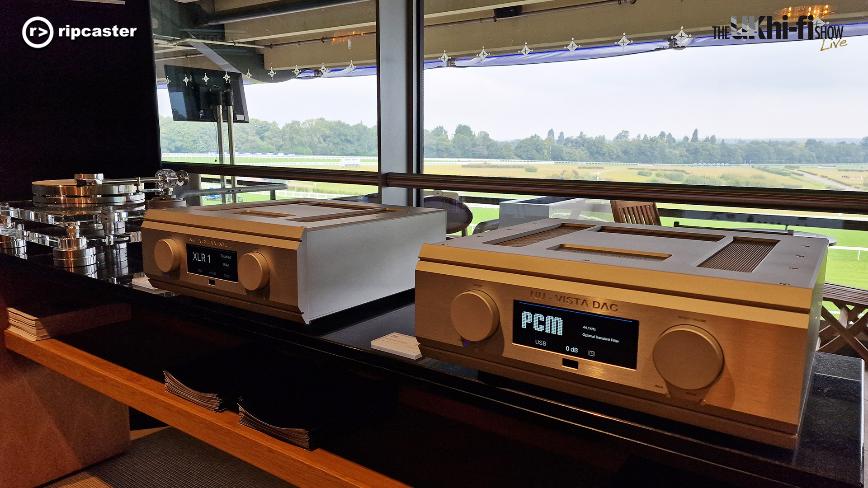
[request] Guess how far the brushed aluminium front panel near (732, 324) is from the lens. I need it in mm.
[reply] About 705 millimetres from the camera.
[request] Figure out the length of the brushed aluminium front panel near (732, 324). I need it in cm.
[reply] Probably 39.0 centimetres.
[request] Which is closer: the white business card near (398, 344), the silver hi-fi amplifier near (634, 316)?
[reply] The silver hi-fi amplifier is closer.
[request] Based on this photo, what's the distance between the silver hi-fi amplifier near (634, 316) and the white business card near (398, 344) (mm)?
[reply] Looks like 366 millimetres.
